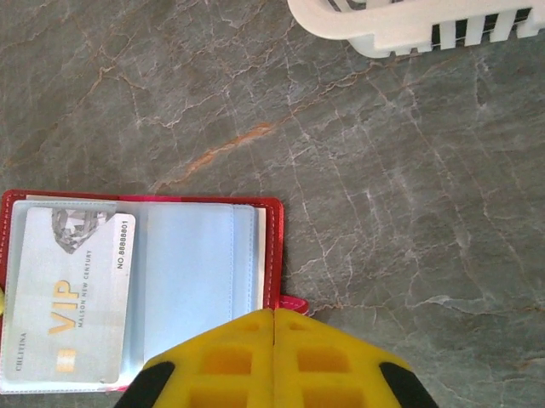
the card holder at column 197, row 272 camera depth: 0.152m
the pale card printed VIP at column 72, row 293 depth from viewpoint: 0.163m
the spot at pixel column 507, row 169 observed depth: 0.108m
